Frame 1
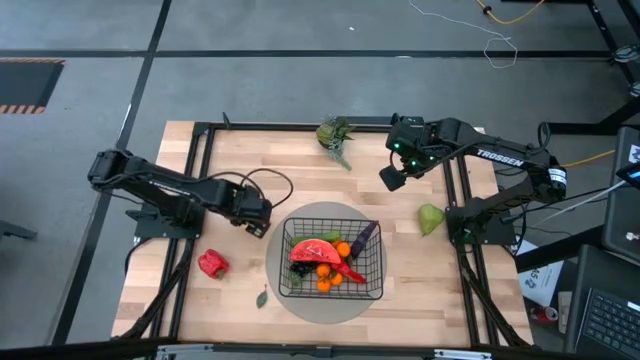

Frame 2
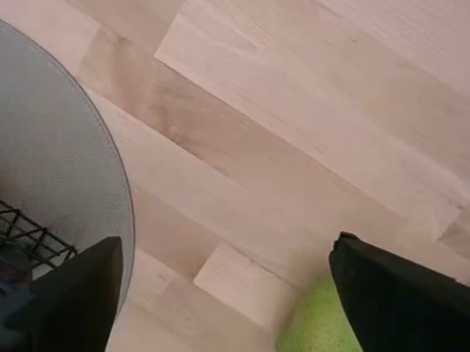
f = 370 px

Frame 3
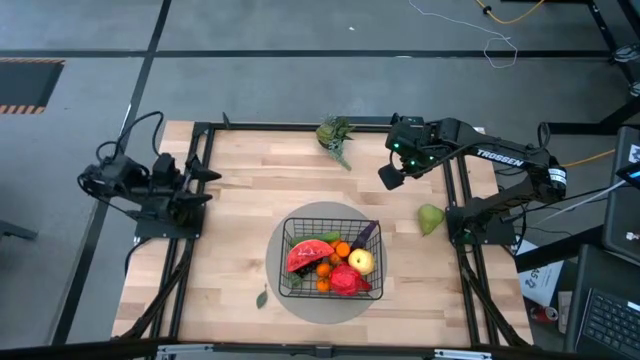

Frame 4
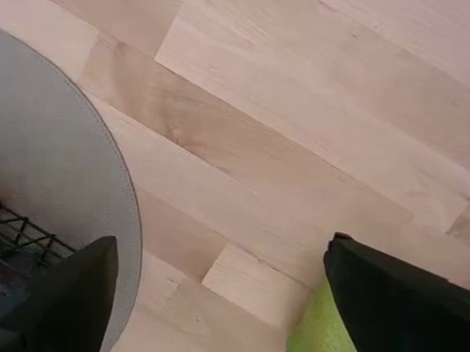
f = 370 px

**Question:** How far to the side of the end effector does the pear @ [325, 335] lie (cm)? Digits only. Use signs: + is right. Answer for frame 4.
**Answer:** 7.7

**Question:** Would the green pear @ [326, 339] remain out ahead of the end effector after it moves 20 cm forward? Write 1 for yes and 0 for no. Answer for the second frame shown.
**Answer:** 0

